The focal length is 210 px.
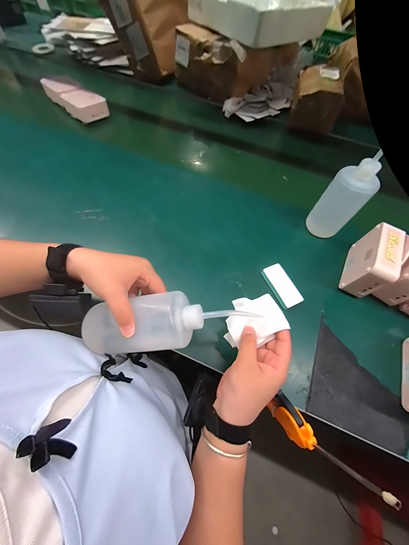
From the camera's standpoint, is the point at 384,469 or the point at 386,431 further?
the point at 384,469

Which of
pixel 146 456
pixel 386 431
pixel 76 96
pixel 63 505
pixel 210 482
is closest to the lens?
pixel 63 505

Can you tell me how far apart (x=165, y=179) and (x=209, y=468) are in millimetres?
615

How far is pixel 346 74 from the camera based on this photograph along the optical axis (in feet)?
2.147

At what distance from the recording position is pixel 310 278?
452 mm

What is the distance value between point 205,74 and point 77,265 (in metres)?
0.788

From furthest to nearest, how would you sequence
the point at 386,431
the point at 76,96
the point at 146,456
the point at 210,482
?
1. the point at 76,96
2. the point at 386,431
3. the point at 210,482
4. the point at 146,456

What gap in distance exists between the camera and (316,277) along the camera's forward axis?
0.452 metres

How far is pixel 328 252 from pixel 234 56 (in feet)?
2.173

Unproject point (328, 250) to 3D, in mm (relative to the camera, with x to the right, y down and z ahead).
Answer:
(289, -52, 481)

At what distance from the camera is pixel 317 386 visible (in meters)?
0.351

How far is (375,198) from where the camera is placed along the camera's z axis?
23.97 inches

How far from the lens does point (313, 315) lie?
0.410 m

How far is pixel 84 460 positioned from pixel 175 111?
1.134 meters

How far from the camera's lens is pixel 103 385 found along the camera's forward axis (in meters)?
0.250

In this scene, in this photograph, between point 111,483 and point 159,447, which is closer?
point 111,483

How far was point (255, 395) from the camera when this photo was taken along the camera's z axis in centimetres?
25.7

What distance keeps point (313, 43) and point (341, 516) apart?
7.011 feet

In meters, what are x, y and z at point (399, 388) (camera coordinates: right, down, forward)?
(0.331, 0.196, 0.350)

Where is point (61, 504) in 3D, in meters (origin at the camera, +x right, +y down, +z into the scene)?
(-0.105, 0.170, 0.152)

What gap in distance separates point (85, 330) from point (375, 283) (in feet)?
1.601

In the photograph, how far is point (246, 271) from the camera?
0.446m

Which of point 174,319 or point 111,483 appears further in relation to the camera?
point 174,319
